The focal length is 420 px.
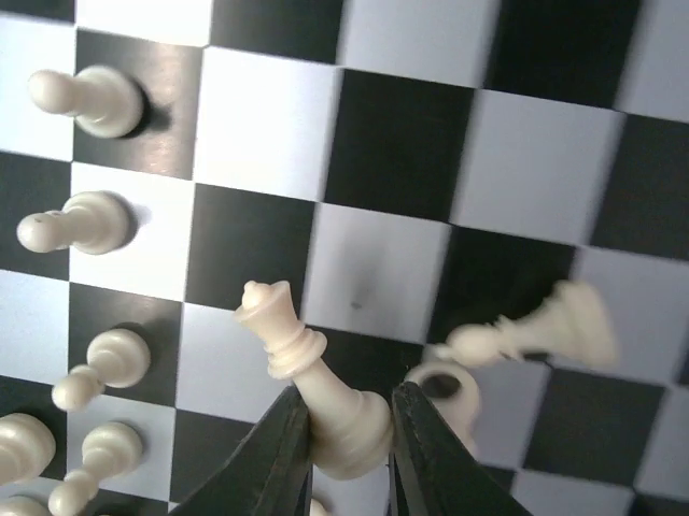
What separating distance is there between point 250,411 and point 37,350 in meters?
0.062

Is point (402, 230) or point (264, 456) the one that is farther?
point (402, 230)

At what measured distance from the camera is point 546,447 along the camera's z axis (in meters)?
0.113

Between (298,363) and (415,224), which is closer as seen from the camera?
(298,363)

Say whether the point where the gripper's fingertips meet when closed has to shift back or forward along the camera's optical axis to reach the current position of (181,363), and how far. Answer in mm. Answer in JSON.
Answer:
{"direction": "forward", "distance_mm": 19}

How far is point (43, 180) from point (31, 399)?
63 mm

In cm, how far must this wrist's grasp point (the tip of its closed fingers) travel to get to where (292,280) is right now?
3.4

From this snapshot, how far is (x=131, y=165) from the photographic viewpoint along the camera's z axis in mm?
104

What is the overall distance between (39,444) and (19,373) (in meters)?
0.021

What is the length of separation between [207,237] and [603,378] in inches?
4.26

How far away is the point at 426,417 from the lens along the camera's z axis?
7.2 centimetres

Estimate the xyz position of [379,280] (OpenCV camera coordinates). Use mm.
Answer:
(9, 6, 106)

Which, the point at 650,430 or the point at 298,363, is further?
the point at 650,430

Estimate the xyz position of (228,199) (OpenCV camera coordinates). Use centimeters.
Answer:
(-2.9, -1.4, 10.4)

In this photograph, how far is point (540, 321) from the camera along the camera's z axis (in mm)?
95

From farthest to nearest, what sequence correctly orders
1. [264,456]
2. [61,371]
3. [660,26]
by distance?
[61,371] → [660,26] → [264,456]

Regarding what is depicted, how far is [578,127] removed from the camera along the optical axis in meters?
0.096

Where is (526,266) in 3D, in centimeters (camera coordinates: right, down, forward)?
(4.5, 0.2, 10.3)

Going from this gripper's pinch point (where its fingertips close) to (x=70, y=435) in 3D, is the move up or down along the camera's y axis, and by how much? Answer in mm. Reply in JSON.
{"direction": "down", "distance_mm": 18}

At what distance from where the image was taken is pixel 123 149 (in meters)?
0.104

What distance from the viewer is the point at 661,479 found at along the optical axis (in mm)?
113

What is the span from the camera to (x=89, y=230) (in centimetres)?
9.8

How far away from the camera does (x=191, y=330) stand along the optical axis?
0.112m

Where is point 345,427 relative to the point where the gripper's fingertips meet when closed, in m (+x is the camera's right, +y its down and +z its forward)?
(-0.001, -0.002, -0.016)

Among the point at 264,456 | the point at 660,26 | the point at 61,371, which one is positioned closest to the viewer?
the point at 264,456

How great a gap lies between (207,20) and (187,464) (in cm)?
11.8
